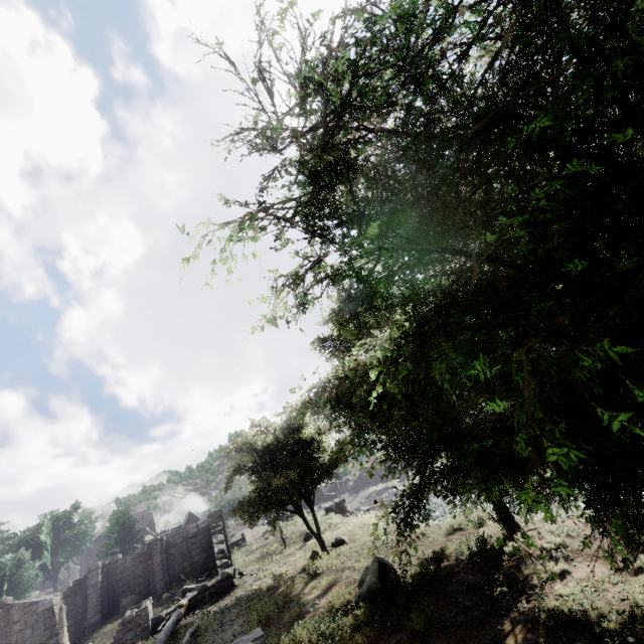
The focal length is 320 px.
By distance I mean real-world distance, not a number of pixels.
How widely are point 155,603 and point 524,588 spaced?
86.3ft

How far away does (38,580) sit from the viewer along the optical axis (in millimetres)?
36531

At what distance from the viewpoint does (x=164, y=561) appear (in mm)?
26797

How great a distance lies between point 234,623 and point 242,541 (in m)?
30.9

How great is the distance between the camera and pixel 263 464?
2044 cm

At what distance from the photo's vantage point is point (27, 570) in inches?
1479

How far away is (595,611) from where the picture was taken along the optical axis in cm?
666

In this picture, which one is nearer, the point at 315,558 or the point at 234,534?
the point at 315,558

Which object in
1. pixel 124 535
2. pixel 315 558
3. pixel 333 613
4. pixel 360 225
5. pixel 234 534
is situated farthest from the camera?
pixel 234 534

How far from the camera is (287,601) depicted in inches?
578

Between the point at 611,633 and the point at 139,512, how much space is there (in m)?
89.0

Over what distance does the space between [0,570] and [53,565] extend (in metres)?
13.1

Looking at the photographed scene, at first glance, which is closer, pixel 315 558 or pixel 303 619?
pixel 303 619

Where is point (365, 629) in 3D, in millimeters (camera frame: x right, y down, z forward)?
(1316, 9241, 9680)

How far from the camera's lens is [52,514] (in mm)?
51969

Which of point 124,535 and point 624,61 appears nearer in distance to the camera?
point 624,61

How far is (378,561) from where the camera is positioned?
37.3 ft

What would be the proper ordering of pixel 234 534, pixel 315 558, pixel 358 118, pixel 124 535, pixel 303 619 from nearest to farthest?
pixel 358 118 → pixel 303 619 → pixel 315 558 → pixel 124 535 → pixel 234 534

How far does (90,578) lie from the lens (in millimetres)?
24734

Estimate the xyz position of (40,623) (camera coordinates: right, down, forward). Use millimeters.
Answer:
(-15176, 16262, 17375)

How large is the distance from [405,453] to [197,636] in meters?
18.8

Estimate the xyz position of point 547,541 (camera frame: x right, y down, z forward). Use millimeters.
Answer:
(7350, 7154, 10477)

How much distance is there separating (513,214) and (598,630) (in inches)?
351
